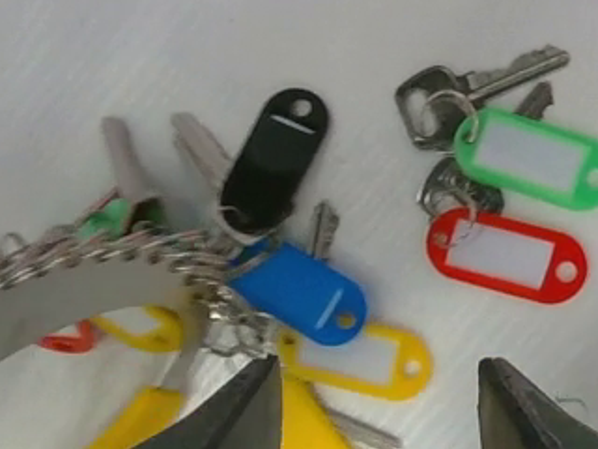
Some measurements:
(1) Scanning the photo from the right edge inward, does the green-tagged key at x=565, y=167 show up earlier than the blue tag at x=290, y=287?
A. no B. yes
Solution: B.
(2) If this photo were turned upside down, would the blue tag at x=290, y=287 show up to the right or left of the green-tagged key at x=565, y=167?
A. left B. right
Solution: B.
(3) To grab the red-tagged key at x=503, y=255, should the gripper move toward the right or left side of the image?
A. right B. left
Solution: A.
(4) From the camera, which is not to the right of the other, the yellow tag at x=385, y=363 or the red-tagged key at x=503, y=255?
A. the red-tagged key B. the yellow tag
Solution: B.
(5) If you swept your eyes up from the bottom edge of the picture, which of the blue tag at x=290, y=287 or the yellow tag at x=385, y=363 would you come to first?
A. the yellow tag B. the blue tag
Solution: A.
